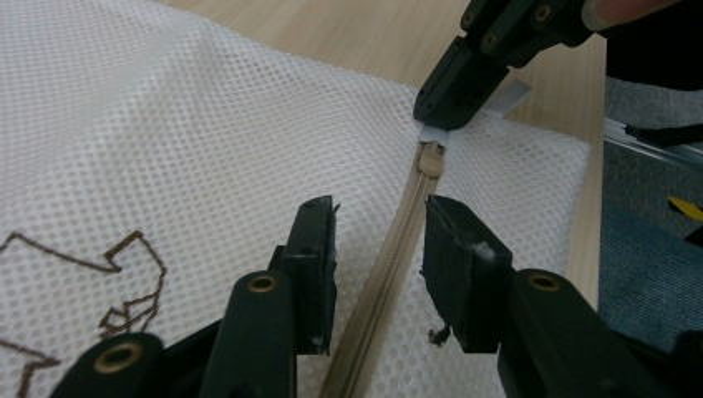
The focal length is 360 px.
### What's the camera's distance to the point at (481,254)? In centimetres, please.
7.1

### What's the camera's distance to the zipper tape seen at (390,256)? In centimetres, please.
14.5

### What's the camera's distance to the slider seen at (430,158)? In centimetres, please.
16.7

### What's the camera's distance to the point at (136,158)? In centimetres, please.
15.7

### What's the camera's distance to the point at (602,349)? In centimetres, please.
5.2

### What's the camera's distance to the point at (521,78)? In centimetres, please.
21.6

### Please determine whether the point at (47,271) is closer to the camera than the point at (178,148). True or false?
true

